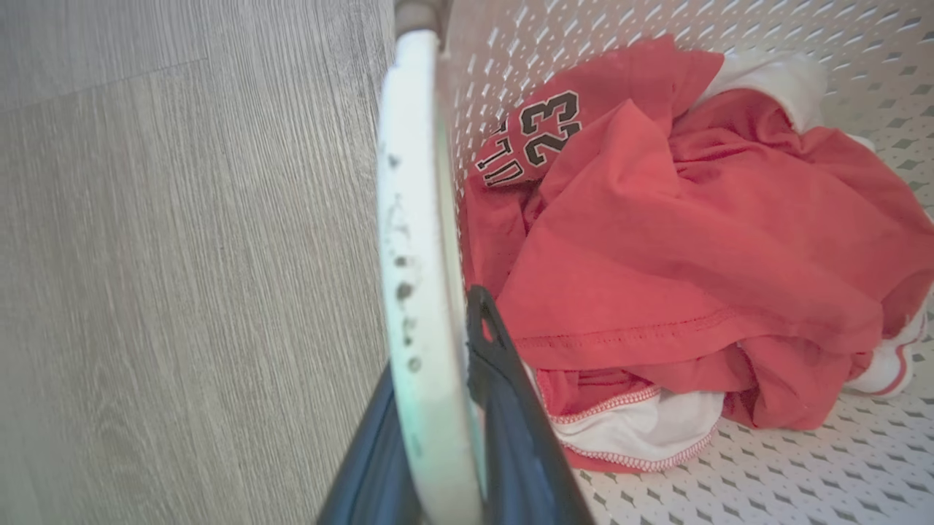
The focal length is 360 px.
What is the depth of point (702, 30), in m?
0.168
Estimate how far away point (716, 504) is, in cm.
14.2
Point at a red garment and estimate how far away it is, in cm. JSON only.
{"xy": [708, 257], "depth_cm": 13.7}
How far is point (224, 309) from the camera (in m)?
0.230
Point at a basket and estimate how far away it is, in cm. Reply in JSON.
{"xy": [844, 472], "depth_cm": 14.4}
